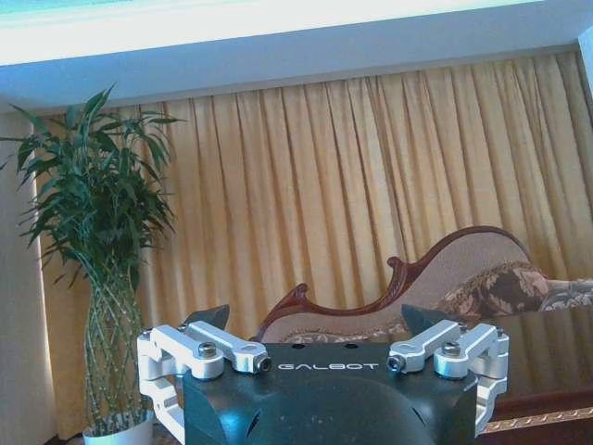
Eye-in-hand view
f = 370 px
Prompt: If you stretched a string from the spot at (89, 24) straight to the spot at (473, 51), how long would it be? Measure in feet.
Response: 8.0

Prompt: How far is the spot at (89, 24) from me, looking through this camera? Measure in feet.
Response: 6.3

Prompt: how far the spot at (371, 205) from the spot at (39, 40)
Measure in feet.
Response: 7.2

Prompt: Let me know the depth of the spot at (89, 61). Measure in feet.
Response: 6.6

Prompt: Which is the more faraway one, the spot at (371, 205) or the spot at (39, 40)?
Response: spot at (371, 205)

